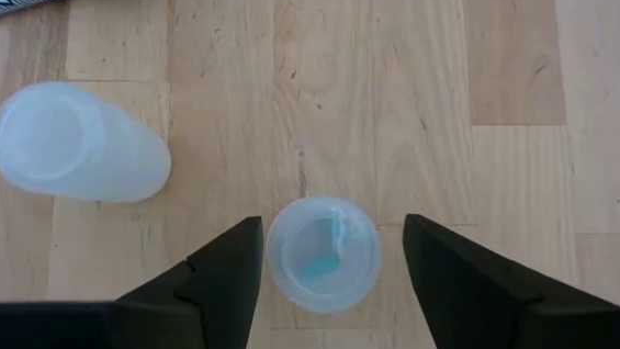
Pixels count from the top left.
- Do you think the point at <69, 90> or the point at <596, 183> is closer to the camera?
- The point at <69, 90>
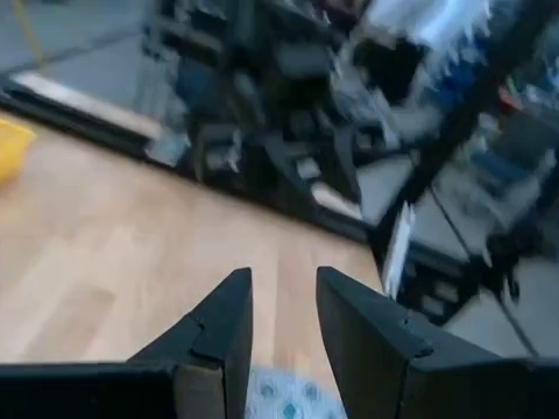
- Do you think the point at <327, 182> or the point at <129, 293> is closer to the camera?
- The point at <327, 182>
